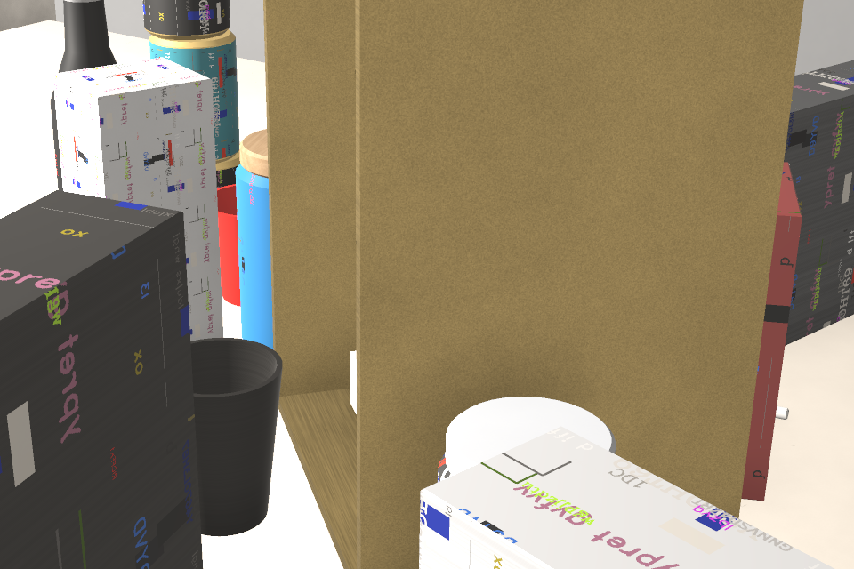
Operator: How far is the cup near (x=234, y=430) from me, looking through this camera, in cm? Return JSON.
Robot: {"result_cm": 72.8}
Operator: How far from the camera would you say point (x=721, y=407) is, in cm? Return JSON.
Robot: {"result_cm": 71.6}
Operator: In the actual world, point (x=50, y=460) is how far from the cup near (x=234, y=430), in cm? Return JSON.
Robot: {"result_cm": 19.9}
Operator: For this image, determine the depth of point (x=50, y=460). Give it in cm. Return JSON.
Robot: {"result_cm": 53.4}
Operator: what depth is point (x=212, y=501) at
Give it in cm. Return JSON.
Robot: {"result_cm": 74.9}
Operator: I'd like the distance from the camera to point (x=199, y=343). Give it in cm. Return JSON.
Robot: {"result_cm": 77.4}
Operator: Tell me if point (x=140, y=397) is farther away than point (x=743, y=315). Return JSON.
Robot: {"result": false}
